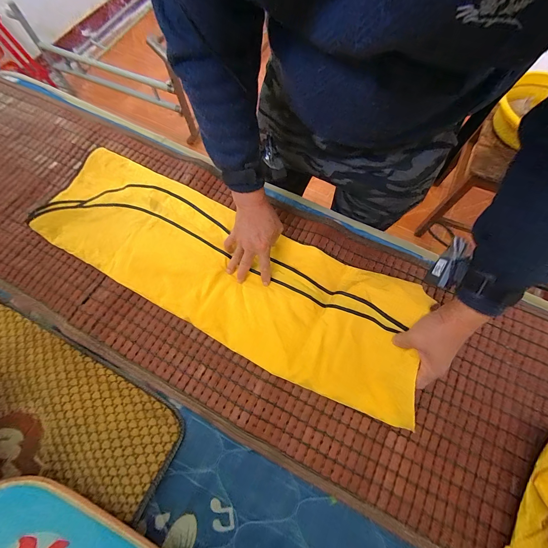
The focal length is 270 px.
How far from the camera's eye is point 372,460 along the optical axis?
0.457 metres

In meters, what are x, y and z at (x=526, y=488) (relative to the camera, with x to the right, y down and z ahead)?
(0.397, 0.338, 0.423)

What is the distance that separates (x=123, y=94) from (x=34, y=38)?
1.575 feet

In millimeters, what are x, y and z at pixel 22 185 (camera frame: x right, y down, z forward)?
(-612, -215, 652)

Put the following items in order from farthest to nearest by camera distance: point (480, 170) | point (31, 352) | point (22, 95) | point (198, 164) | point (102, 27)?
point (102, 27) > point (480, 170) > point (22, 95) > point (198, 164) > point (31, 352)

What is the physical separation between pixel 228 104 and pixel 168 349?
17.06 inches

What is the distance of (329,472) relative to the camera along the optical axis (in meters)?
0.450

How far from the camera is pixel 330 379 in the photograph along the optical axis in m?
0.480

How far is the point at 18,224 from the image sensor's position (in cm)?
61.2

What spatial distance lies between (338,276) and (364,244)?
0.344ft

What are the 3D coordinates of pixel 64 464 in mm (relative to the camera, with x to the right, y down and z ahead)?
(-340, 310, 436)

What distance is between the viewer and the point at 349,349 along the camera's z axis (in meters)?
0.497

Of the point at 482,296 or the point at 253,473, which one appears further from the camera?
the point at 253,473

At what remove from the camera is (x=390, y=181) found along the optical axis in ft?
1.707

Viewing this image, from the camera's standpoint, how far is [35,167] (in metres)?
0.668

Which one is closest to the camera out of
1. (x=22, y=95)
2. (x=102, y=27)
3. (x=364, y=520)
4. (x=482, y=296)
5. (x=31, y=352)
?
(x=482, y=296)

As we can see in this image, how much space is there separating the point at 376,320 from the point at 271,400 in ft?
0.776

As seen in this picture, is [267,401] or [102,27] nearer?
[267,401]

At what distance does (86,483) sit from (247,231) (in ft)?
1.601

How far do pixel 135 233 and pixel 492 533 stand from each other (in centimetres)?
82.0

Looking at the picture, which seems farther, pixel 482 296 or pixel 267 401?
pixel 267 401

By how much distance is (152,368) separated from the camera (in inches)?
20.03

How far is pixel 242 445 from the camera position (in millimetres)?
472
